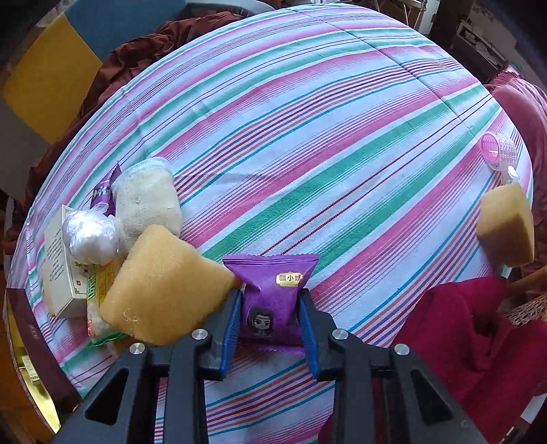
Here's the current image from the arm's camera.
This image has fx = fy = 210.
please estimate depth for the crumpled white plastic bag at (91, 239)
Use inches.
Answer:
4.0 inches
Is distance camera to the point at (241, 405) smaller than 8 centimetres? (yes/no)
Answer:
no
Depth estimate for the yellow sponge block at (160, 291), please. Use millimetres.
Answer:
81 millimetres
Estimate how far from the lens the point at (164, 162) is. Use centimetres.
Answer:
14.6 centimetres
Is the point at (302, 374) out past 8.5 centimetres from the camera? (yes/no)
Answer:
yes
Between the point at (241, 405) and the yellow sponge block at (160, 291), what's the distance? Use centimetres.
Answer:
11.7 centimetres
